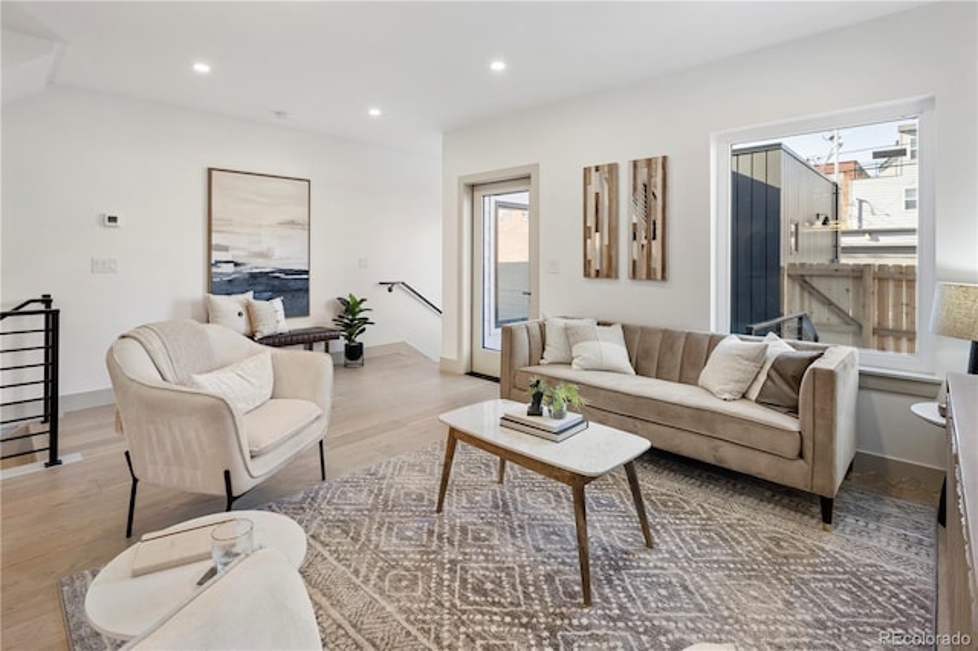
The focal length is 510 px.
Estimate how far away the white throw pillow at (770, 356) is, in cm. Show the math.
Endpoints: (788, 343), (745, 398)
Real size ~ 40.3 cm
Size in the image = sqrt((788 - 745)**2 + (398 - 343)**2) = 70 px
Depth = focal length * real size / size in the image = 510 * 40.3 / 70 = 293.6 cm
